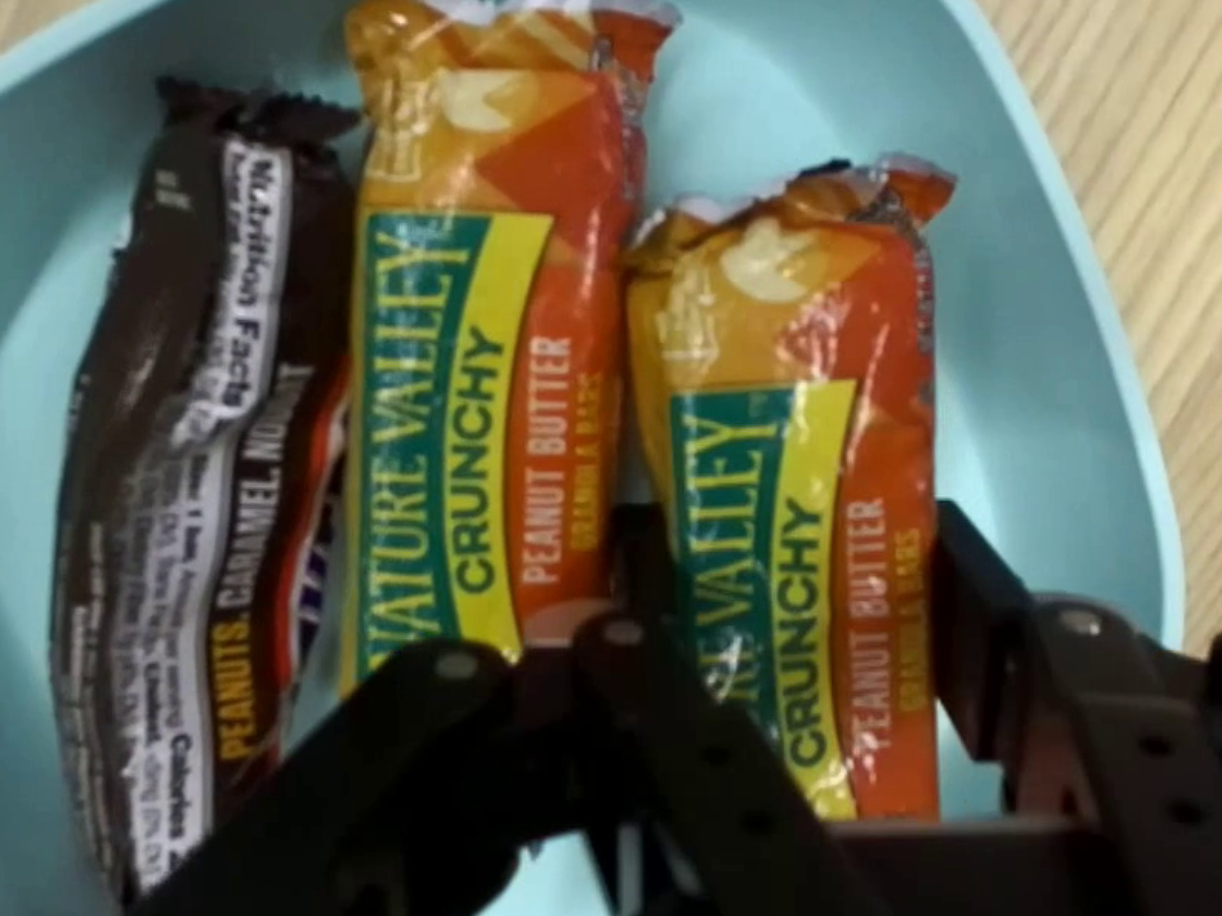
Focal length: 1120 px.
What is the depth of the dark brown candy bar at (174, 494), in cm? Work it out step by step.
Physical size ≈ 3.3 cm
Edges: (61, 478), (318, 515)
Size in the image = √((318 − 61)² + (515 − 478)²) = 260 px
Distance = focal length × physical size / size in the image = 1120 × 3.3 / 260 = 14.2 cm
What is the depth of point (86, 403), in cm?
14.4
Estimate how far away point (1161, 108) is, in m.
0.194
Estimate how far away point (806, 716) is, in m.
0.148
